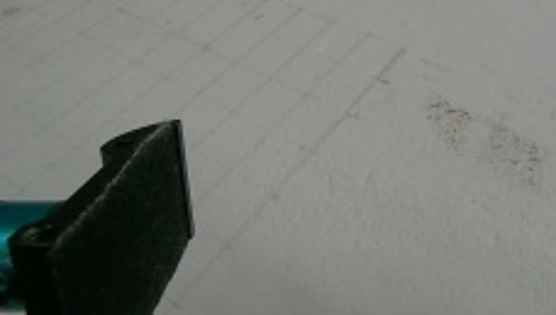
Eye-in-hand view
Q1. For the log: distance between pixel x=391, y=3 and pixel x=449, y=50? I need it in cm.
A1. 4.5 cm

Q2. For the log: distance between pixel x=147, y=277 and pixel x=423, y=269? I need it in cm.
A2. 10.3 cm

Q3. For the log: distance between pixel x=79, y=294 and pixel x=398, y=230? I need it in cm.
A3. 12.4 cm

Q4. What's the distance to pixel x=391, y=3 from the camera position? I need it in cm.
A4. 25.7 cm

